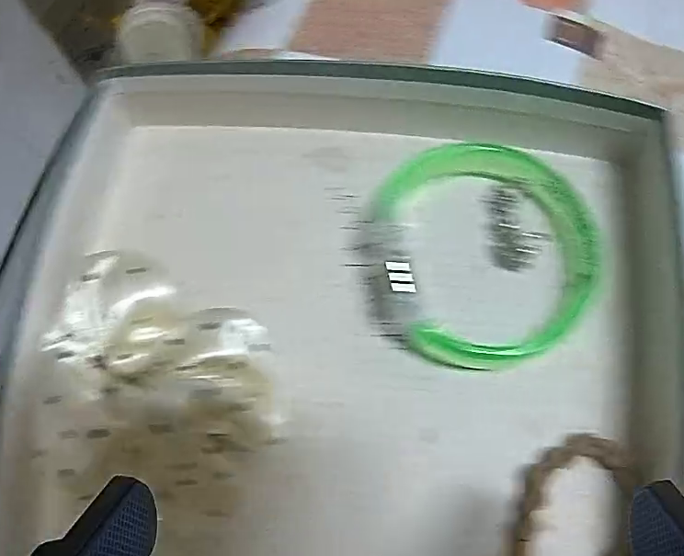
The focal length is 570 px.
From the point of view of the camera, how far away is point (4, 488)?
6.14 inches

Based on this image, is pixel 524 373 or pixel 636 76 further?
pixel 636 76

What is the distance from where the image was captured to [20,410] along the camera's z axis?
0.167m

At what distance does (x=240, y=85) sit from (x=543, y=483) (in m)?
0.172

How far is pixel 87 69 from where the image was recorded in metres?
1.029

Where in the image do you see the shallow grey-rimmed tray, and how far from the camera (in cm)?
(357, 78), 18.8 cm

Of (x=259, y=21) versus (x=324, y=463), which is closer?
(x=324, y=463)

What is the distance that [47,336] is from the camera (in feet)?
0.588

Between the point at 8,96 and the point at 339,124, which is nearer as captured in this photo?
the point at 339,124

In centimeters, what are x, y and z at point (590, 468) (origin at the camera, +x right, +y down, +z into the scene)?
(7.8, 6.0, 16.0)

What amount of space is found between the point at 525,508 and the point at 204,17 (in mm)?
927

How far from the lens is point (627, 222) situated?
188 millimetres

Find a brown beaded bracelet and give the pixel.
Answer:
[568,538]

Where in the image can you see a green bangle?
(490, 257)

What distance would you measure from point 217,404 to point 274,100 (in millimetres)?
115

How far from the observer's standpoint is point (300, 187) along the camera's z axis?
205 mm

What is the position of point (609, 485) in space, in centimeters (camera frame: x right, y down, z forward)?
(8.4, 6.5, 15.7)

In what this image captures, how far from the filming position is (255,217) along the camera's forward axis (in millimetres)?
202

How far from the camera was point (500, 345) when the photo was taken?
0.579ft

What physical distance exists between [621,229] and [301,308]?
0.118 m
